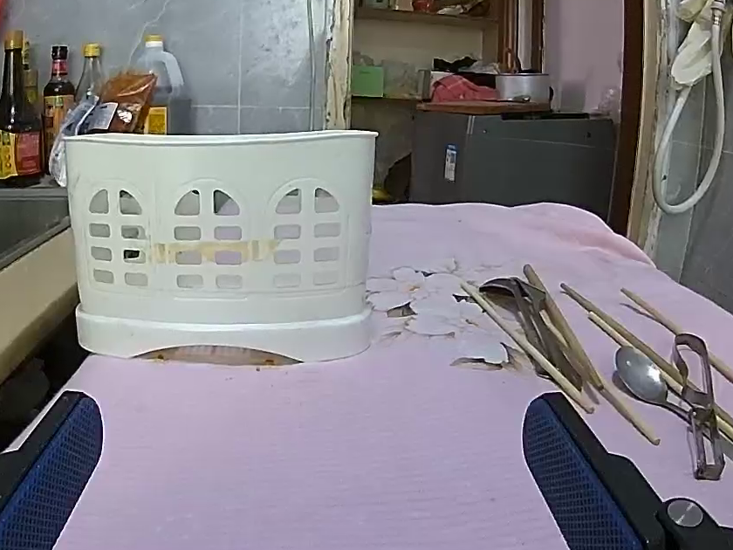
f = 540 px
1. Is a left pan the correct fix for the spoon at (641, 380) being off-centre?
no
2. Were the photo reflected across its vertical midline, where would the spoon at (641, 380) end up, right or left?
left
